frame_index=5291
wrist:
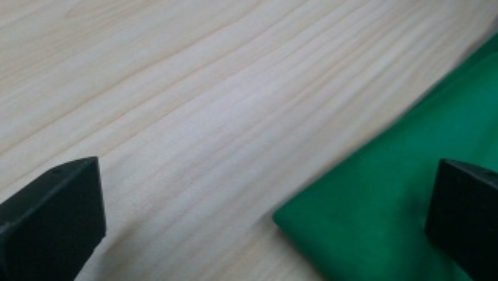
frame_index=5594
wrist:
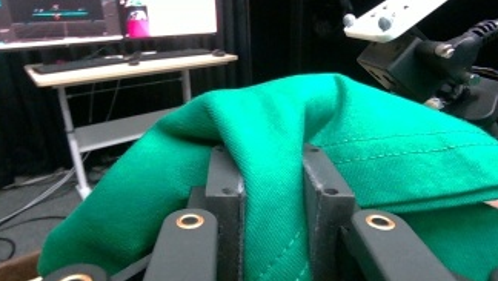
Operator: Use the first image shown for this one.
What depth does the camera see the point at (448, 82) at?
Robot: 13.5 centimetres
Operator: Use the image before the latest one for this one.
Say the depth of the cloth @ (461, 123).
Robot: 11.0 centimetres
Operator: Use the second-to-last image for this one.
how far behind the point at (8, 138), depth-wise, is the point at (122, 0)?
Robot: 4.5 centimetres
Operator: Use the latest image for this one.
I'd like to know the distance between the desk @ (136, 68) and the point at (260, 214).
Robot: 175.0 centimetres
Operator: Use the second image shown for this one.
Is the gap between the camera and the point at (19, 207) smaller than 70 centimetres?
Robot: nope
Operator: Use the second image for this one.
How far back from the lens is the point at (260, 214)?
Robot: 7.9 centimetres
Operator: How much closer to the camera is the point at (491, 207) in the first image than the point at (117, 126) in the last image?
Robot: 196.5 centimetres
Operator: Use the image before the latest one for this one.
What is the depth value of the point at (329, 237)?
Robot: 8.7 centimetres
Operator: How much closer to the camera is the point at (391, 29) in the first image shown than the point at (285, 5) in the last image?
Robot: 153.0 centimetres
